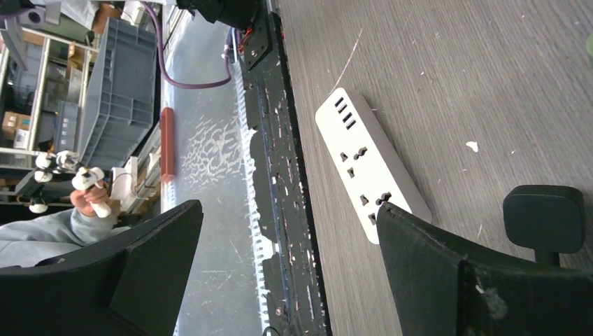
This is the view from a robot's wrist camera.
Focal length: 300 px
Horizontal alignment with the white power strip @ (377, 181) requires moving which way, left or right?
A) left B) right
B
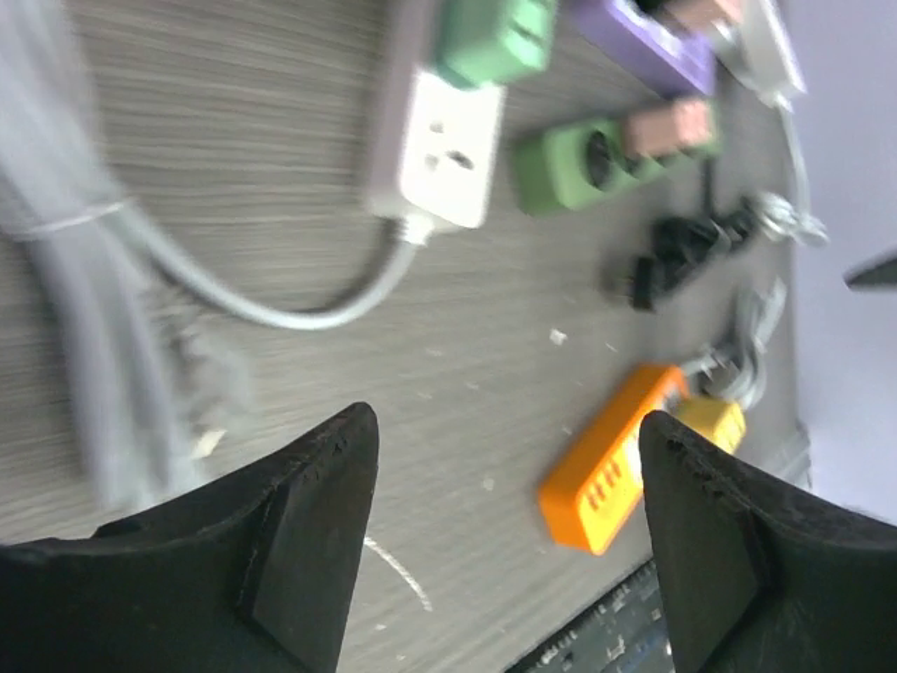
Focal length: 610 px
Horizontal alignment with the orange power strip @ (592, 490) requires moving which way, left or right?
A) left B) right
B
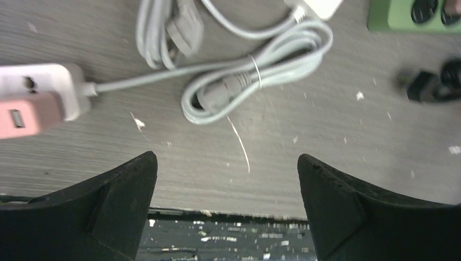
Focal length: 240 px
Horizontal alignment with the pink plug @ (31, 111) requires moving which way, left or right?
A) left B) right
A
